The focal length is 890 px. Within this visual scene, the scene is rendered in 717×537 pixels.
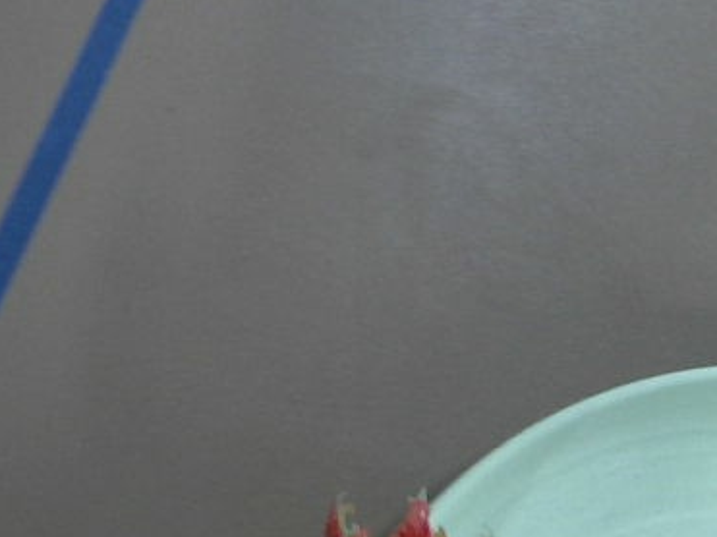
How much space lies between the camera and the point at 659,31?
273 mm

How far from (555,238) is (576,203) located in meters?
0.012

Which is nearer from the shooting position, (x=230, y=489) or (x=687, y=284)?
(x=230, y=489)

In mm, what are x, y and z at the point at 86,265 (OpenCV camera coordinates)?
(-76, -1, 245)

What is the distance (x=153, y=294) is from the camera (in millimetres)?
246

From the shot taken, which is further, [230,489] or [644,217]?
[644,217]

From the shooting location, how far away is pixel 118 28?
256mm

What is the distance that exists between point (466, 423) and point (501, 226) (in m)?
0.057

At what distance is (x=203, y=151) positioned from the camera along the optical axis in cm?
25.3

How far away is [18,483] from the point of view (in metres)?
0.235

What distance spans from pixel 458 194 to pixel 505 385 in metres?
0.056

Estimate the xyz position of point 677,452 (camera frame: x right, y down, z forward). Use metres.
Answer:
(0.086, 0.050, 0.244)

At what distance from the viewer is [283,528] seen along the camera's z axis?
24.1 centimetres

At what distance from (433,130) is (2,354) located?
0.449 feet

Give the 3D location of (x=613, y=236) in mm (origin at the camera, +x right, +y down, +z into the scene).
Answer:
(73, -9, 262)

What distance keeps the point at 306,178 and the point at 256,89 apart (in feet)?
0.097

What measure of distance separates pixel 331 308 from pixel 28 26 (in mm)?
118

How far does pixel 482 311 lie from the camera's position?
255mm

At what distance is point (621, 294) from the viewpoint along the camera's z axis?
260 mm

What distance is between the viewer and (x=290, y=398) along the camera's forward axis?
24.6cm
